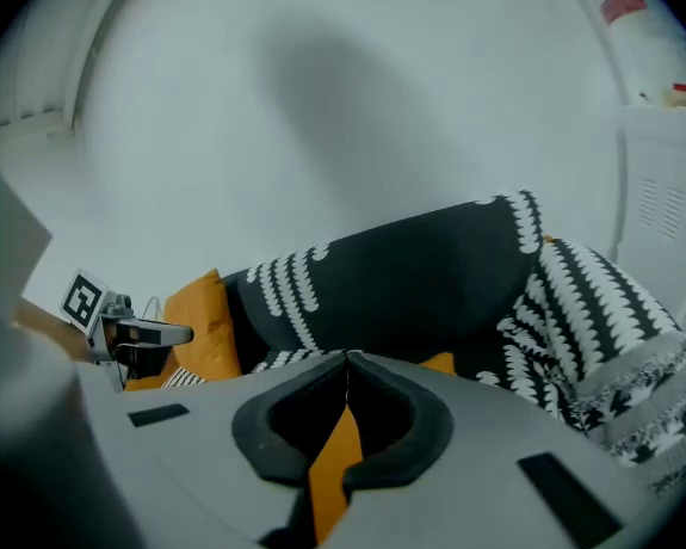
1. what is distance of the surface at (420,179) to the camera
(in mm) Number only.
336
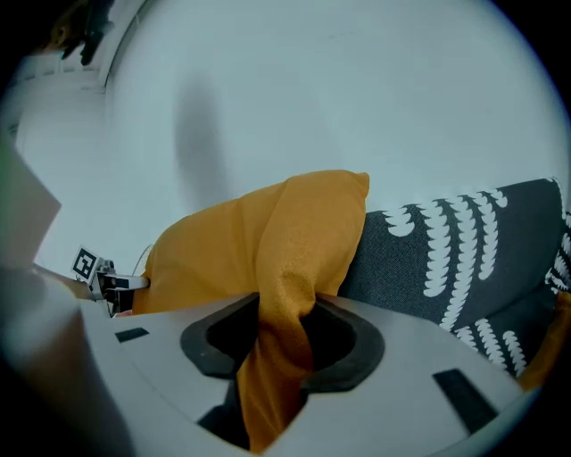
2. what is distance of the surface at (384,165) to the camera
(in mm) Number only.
192
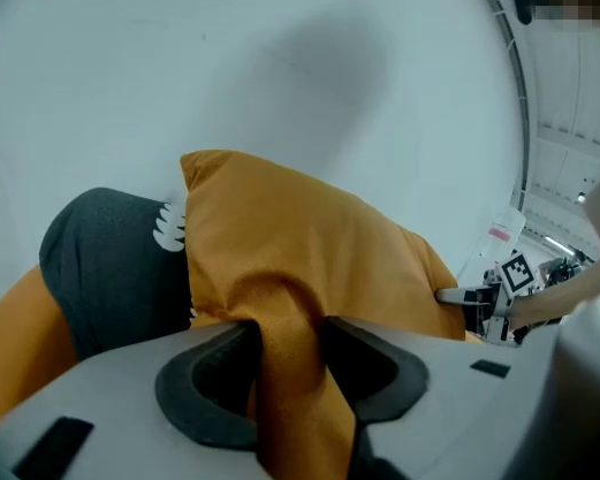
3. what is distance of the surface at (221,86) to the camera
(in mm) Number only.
182
